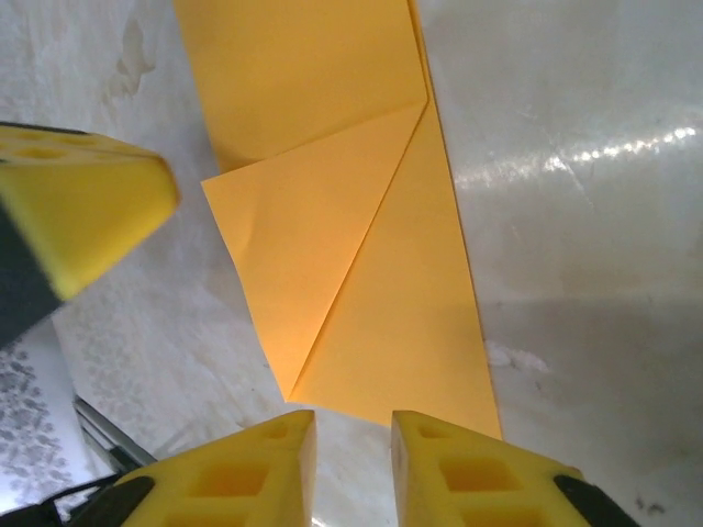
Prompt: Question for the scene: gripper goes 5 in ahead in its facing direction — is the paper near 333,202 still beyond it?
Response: no

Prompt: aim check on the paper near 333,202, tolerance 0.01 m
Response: no

